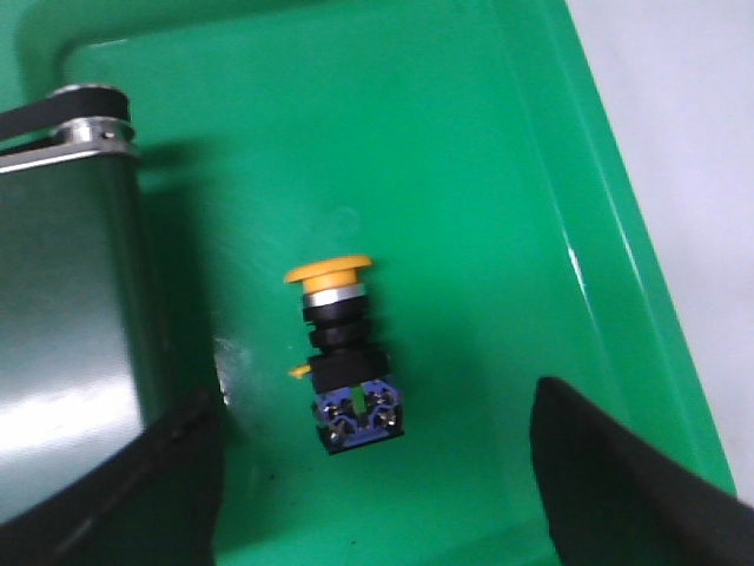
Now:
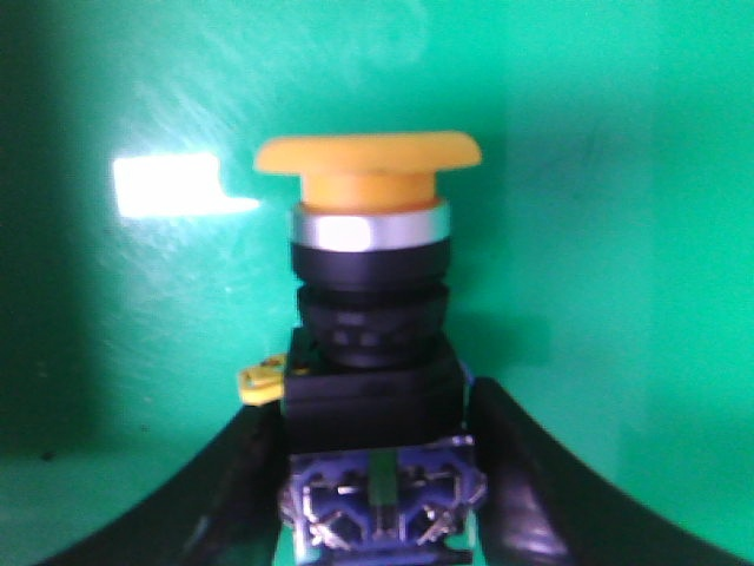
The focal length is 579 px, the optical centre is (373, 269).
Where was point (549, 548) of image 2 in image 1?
on the gripper
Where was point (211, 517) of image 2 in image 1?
on the gripper
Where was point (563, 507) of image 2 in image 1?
on the gripper
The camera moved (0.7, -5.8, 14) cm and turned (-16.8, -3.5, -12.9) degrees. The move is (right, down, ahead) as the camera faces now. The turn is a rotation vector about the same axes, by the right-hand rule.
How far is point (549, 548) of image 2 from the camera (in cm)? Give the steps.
In image 1: it moves with the camera, so can't triangulate
Depth ≈ 6.9 cm
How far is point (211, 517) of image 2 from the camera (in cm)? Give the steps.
In image 1: it moves with the camera, so can't triangulate
Depth ≈ 7.0 cm
